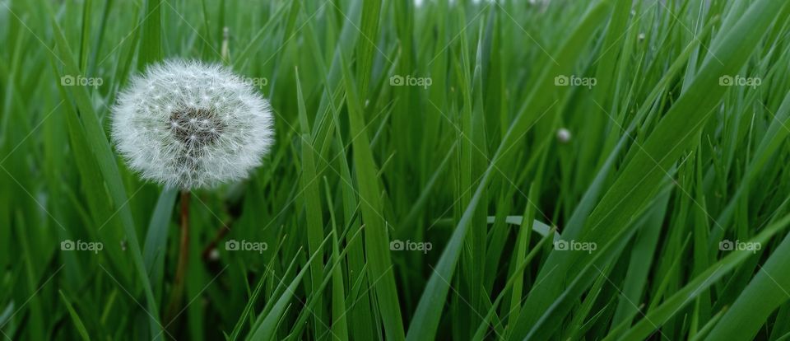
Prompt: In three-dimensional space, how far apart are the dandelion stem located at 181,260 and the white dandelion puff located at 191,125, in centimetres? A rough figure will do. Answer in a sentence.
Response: The direct distance between the dandelion stem located at 181,260 and the white dandelion puff located at 191,125 works out to 4 centimetres.

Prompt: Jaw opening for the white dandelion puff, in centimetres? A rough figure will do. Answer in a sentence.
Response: In reality, the white dandelion puff is 4 centimetres wide.

